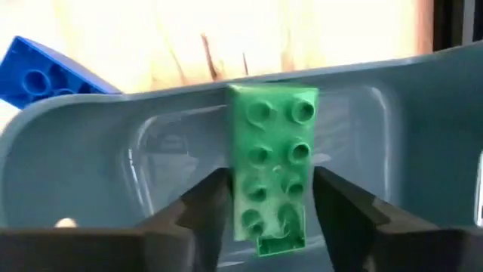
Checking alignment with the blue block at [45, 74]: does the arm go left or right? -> left
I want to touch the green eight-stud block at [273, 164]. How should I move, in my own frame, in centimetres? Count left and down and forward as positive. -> -0.1, -1.2, -1.0
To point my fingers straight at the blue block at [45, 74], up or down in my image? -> up
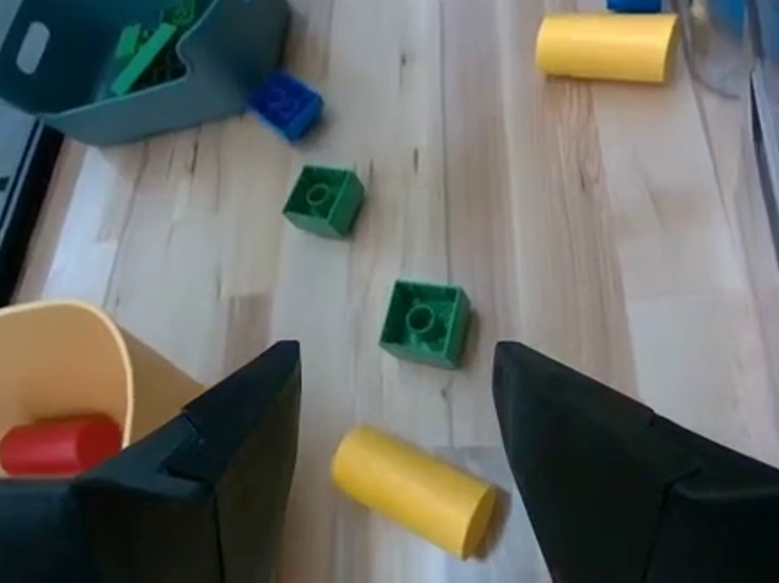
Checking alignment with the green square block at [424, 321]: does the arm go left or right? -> right
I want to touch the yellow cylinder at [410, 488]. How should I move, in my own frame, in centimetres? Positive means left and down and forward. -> -1.3, 9.9, 8.2
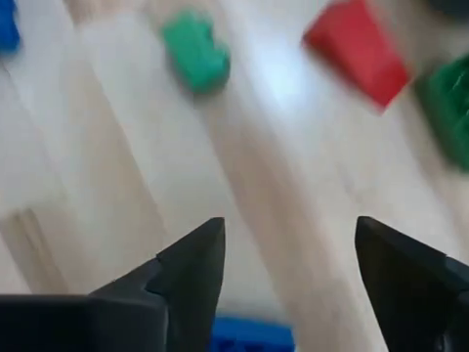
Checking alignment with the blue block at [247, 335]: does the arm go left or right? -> left
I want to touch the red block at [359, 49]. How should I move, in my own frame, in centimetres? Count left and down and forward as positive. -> -4.1, -6.1, 8.3
